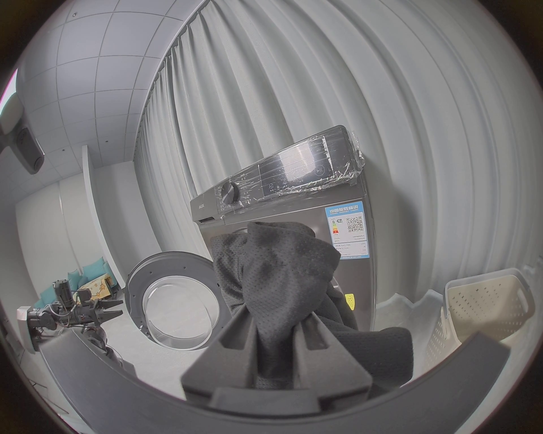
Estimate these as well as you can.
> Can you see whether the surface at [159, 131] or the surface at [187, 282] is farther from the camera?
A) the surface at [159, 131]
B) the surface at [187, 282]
A
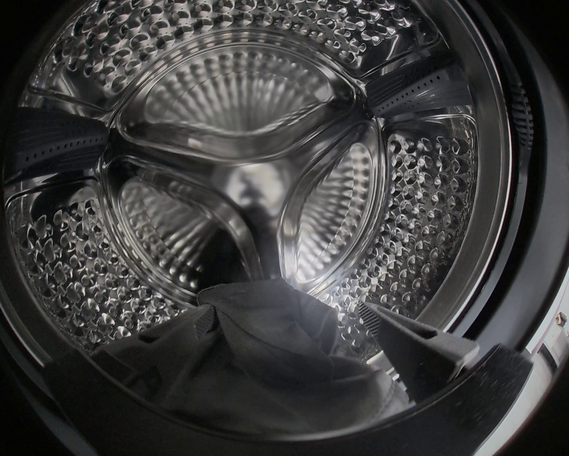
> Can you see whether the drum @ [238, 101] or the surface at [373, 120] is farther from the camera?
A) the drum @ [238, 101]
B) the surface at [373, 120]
B
